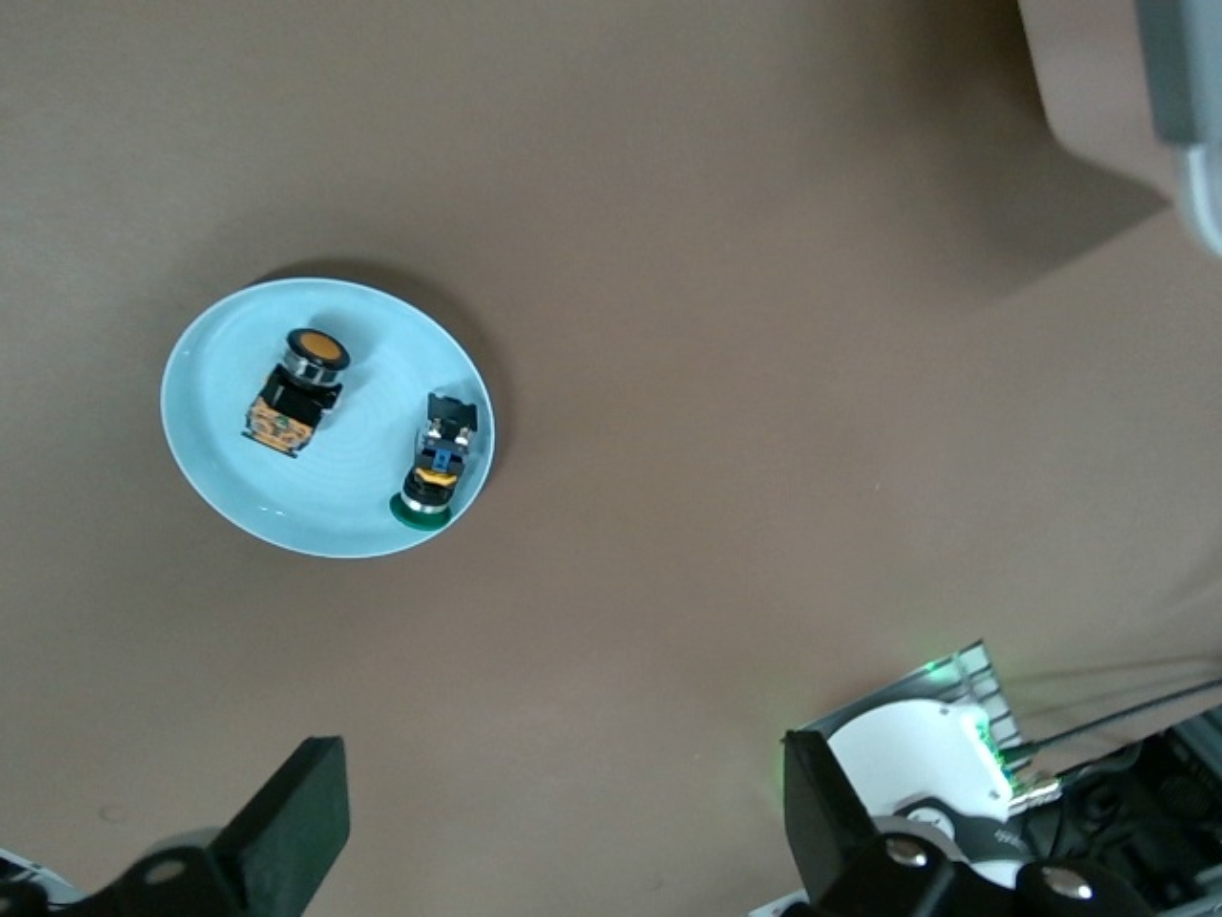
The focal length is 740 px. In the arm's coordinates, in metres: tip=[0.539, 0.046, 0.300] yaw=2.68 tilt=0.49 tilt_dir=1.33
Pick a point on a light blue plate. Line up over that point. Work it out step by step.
Light blue plate: at (319, 501)
Where the gripper would land: (533, 287)
Gap right in the picture ≈ -0.148 m
Gap up in the picture ≈ -0.131 m
Picture right, in the arm's axes = (cos(yaw), sin(yaw)) = (cos(2.68), sin(2.68)) = (-0.895, 0.445)
Picture up, in the arm's axes = (-sin(yaw), cos(yaw)) = (-0.445, -0.895)
Move = gap right × picture right + gap up × picture up = -0.148 × (-0.895, 0.445) + (-0.131) × (-0.445, -0.895) = (0.191, 0.051) m
New position = tip + move = (0.539, 0.046) + (0.191, 0.051) = (0.730, 0.097) m
Length of the move = √(0.191² + 0.051²) = 0.198 m
Lined up to begin with (within 0.02 m)? 0.198 ≥ 0.02, so no
